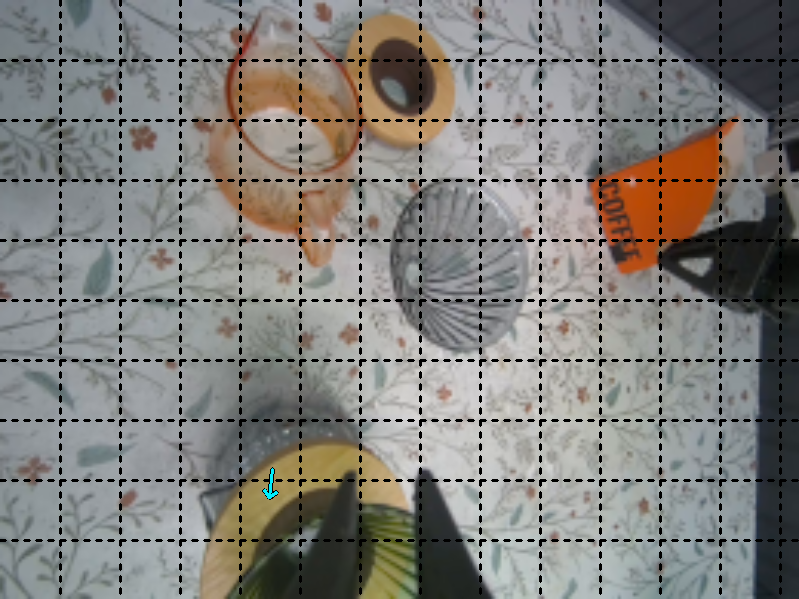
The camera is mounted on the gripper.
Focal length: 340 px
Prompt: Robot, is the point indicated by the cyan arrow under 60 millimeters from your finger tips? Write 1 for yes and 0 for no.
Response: 0

